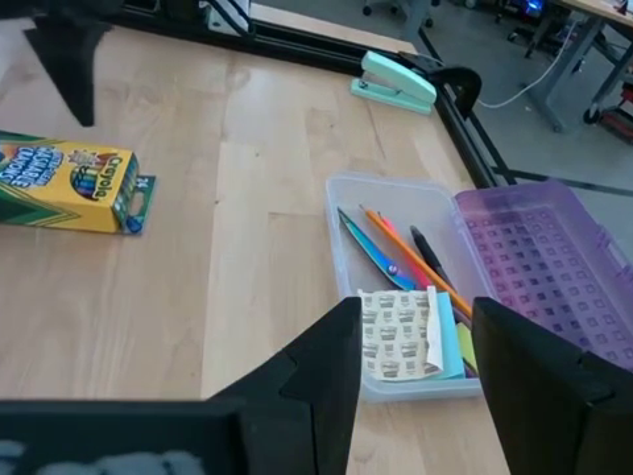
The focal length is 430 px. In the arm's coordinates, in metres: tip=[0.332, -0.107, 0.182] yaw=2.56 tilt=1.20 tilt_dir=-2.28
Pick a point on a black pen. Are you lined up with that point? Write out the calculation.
Black pen: pixel (421, 243)
Going straight down, the gripper lands: below the picture
Gap right in the picture ≈ 0.089 m
Gap up in the picture ≈ 0.226 m
Picture right, in the arm's axes = (cos(yaw), sin(yaw)) = (cos(2.56), sin(2.56)) = (-0.836, 0.549)
Picture up, in the arm's axes = (-sin(yaw), cos(yaw)) = (-0.549, -0.836)
Move = gap right × picture right + gap up × picture up = 0.089 × (-0.836, 0.549) + 0.226 × (-0.549, -0.836) = (-0.198, -0.140) m
Target = tip + move = (0.332, -0.107) + (-0.198, -0.140) = (0.134, -0.247) m
Length of the move = √((-0.198)² + (-0.140)²) = 0.242 m
Lined up (within 0.02 m)? 0.242 ≥ 0.02, so no
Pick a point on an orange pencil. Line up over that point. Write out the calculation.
Orange pencil: pixel (371, 215)
Going straight down, the gripper lands: below the picture
Gap right in the picture ≈ 0.039 m
Gap up in the picture ≈ 0.247 m
Picture right, in the arm's axes = (cos(yaw), sin(yaw)) = (cos(2.56), sin(2.56)) = (-0.836, 0.549)
Picture up, in the arm's axes = (-sin(yaw), cos(yaw)) = (-0.549, -0.836)
Move = gap right × picture right + gap up × picture up = 0.039 × (-0.836, 0.549) + 0.247 × (-0.549, -0.836) = (-0.168, -0.185) m
Target = tip + move = (0.332, -0.107) + (-0.168, -0.185) = (0.164, -0.292) m
Length of the move = √((-0.168)² + (-0.185)²) = 0.250 m
Lined up already (within 0.02 m)? 0.250 ≥ 0.02, so no
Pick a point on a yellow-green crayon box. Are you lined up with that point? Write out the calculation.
Yellow-green crayon box: pixel (61, 184)
Going straight down, the gripper lands: below the picture
Gap right in the picture ≈ -0.199 m
Gap up in the picture ≈ 0.182 m
Picture right, in the arm's axes = (cos(yaw), sin(yaw)) = (cos(2.56), sin(2.56)) = (-0.836, 0.549)
Picture up, in the arm's axes = (-sin(yaw), cos(yaw)) = (-0.549, -0.836)
Move = gap right × picture right + gap up × picture up = -0.199 × (-0.836, 0.549) + 0.182 × (-0.549, -0.836) = (0.066, -0.261) m
Target = tip + move = (0.332, -0.107) + (0.066, -0.261) = (0.398, -0.368) m
Length of the move = √(0.066² + (-0.261)²) = 0.269 m
Lined up (within 0.02 m)? 0.269 ≥ 0.02, so no
